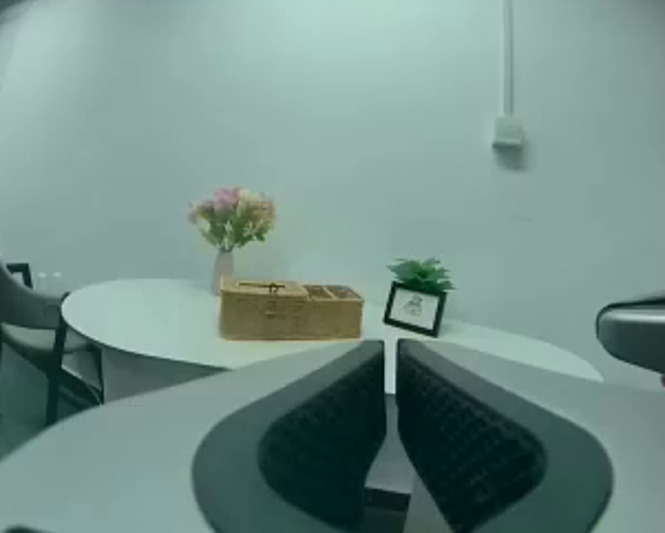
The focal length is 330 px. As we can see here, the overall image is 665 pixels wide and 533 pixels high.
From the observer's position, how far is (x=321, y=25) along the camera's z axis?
1.075 metres

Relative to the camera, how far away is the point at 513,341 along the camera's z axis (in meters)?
0.807

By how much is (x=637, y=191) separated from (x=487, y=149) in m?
0.579

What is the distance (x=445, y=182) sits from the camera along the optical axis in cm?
102.3

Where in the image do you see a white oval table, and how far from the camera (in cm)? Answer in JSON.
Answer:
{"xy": [151, 324], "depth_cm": 70.1}

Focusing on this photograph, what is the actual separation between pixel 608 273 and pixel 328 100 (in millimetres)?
1165

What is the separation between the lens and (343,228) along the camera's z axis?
112.2 cm

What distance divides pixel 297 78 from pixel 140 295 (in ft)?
2.924

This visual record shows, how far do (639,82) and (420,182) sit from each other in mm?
948

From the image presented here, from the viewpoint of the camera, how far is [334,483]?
0.096 metres

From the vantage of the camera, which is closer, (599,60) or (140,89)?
(599,60)

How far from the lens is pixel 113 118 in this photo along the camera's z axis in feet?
4.516

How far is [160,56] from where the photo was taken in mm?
1286

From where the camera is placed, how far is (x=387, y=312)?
3.066ft

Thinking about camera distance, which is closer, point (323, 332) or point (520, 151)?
point (323, 332)

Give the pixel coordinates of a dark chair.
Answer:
[18,315]

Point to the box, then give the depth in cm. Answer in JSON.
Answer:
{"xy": [286, 310], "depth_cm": 75.4}

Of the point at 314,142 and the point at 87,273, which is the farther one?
the point at 87,273

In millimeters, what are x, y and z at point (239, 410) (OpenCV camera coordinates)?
(-21, 33, 78)

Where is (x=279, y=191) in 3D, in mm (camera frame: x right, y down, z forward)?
(-192, -259, 1169)
